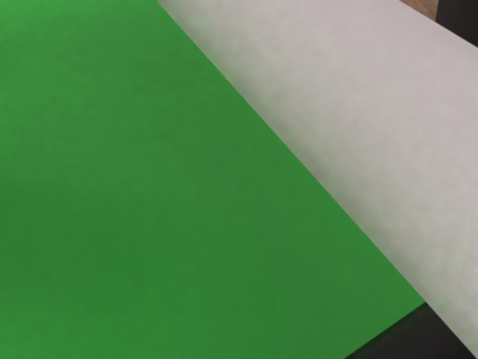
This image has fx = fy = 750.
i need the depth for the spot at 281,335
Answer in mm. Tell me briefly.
Estimated at 443 mm.
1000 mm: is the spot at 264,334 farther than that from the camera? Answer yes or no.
No.
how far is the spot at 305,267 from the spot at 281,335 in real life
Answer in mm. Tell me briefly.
Just about 58 mm.
